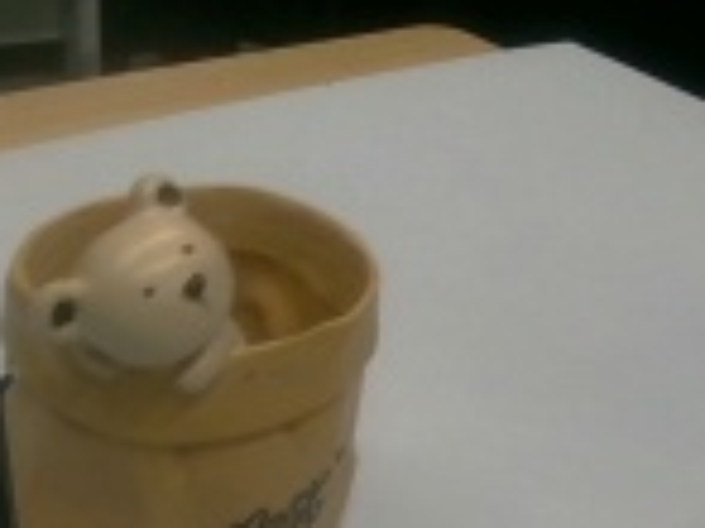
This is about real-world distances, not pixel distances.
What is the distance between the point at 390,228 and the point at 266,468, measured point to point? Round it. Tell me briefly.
Roughly 21 centimeters.
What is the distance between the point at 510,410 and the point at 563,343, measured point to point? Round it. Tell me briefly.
Roughly 5 centimeters.
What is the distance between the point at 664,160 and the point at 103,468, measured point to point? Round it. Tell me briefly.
Roughly 38 centimeters.
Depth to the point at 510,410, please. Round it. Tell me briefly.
I'd estimate 32 centimeters.
